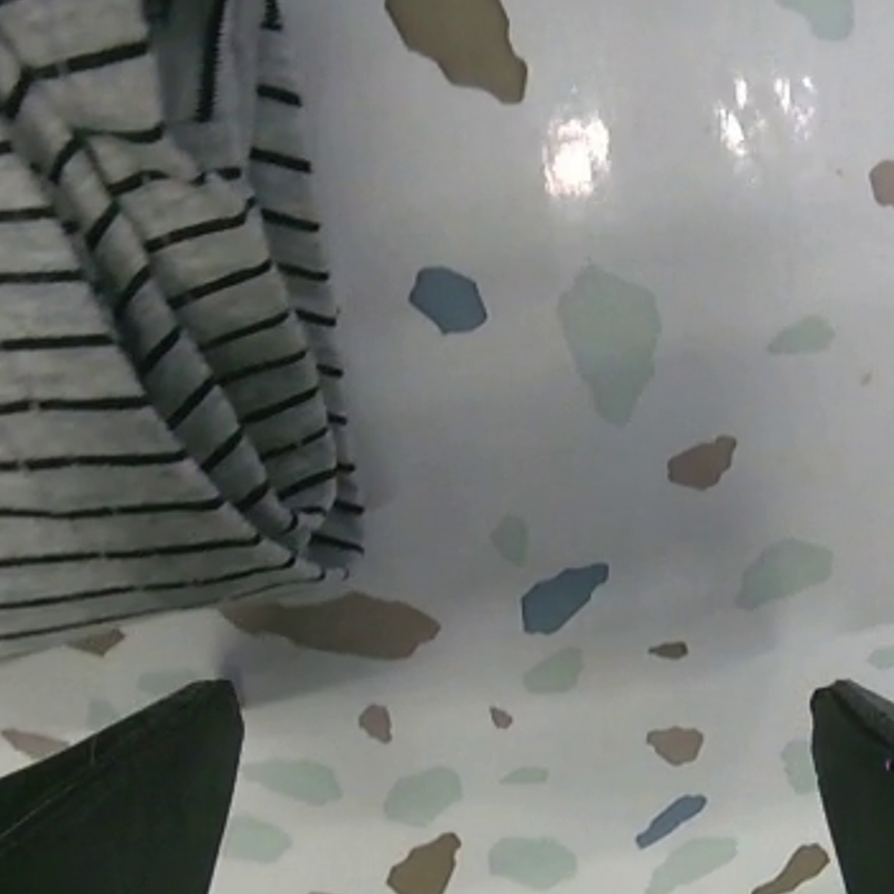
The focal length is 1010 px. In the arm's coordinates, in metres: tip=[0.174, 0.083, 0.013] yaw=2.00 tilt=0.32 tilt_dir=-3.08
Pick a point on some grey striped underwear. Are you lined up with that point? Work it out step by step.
Grey striped underwear: pixel (19, 375)
Going straight down, the gripper lands at: (513, 662)
Offset right in the image ≈ -0.058 m
Offset up in the image ≈ 0.054 m
Image right, in the arm's axes = (cos(yaw), sin(yaw)) = (cos(2.00), sin(2.00)) = (-0.416, 0.909)
Image up, in the arm's axes = (-sin(yaw), cos(yaw)) = (-0.909, -0.416)
Move = offset right × image right + offset up × image up = -0.058 × (-0.416, 0.909) + 0.054 × (-0.909, -0.416) = (-0.025, -0.075) m
Target = tip + move = (0.174, 0.083) + (-0.025, -0.075) = (0.149, 0.008) m
Length of the move = √((-0.025)² + (-0.075)²) = 0.079 m
Lined up (within 0.02 m)? 0.079 ≥ 0.02, so no
